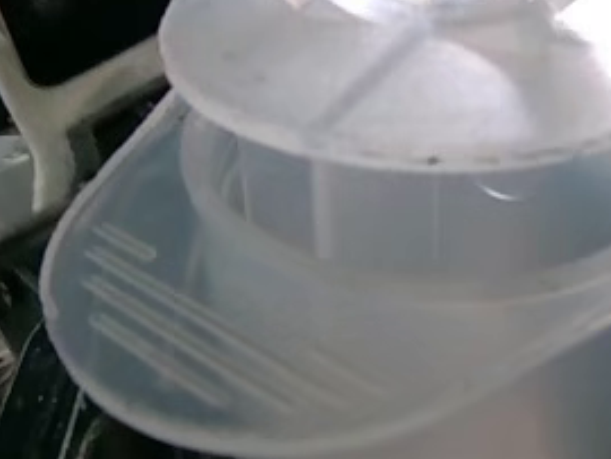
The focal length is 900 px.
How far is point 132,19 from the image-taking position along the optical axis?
19.2 centimetres

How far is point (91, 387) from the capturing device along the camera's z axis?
0.07 metres

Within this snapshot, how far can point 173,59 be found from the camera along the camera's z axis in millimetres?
67

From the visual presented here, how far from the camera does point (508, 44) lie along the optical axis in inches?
2.51

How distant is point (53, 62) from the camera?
7.30 inches

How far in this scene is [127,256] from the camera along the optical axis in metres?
0.07

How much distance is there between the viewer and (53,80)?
188 mm

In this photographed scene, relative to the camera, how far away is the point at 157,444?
0.07 metres

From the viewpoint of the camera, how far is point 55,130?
0.20 m
